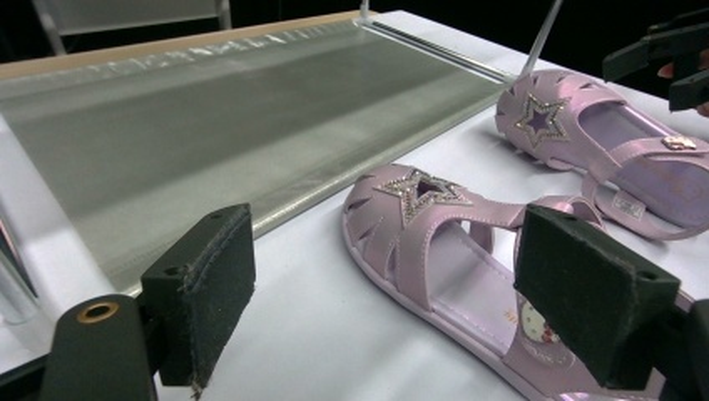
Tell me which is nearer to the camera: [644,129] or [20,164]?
[20,164]

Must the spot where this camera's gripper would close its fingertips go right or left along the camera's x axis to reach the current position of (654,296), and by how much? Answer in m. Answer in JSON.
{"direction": "right", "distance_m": 0.043}

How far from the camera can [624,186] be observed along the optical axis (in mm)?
274

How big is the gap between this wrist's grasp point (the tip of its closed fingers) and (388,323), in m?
0.085

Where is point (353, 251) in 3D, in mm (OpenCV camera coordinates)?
(1, 28, 198)

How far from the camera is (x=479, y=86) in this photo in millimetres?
412

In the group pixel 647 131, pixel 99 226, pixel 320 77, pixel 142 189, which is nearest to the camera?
pixel 99 226

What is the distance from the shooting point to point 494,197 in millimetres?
263

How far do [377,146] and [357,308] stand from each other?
151mm

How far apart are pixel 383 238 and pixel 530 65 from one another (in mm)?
346

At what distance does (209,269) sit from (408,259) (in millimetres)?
117

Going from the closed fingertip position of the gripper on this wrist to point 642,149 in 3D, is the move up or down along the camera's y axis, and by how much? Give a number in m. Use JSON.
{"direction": "up", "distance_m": 0.038}

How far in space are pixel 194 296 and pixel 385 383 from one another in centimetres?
11.6

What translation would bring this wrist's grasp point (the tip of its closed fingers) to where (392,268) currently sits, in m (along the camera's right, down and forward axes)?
(0.009, 0.028, 0.071)

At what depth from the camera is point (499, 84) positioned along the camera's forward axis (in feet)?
1.386

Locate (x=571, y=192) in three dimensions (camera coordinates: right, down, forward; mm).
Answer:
(170, -5, 280)

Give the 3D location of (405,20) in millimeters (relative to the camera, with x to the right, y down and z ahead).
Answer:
(84, -286, 575)

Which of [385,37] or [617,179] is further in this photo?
[385,37]

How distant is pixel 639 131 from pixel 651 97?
26.6 centimetres

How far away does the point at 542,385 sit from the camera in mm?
146

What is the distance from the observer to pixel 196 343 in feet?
0.222

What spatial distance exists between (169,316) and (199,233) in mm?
21

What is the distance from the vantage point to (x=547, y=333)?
0.431 feet

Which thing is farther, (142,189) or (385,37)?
(385,37)

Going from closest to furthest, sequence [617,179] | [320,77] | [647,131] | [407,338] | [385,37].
[407,338] < [647,131] < [617,179] < [320,77] < [385,37]

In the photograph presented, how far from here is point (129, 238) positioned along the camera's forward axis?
0.646ft

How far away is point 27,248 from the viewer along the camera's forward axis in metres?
0.184
